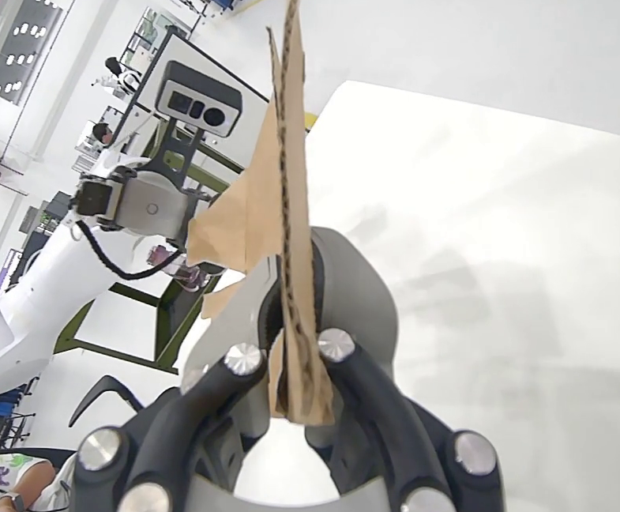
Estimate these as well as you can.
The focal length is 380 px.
What distance separates the spot at pixel <84, 62> from the camera?
1: 21510 mm 2: 10009 mm 3: 4657 mm
=> 3
What distance separates the spot at pixel <409, 347> from the camera?
1: 183 mm 2: 322 mm 3: 104 mm
=> 2
What distance separates the spot at pixel <574, 223> from the camera?
1: 172 mm 2: 248 mm 3: 83 mm 4: 120 mm
=> 2
What distance separates the spot at pixel <544, 414> from the camera?
1: 147 mm 2: 506 mm 3: 222 mm 4: 335 mm
=> 3
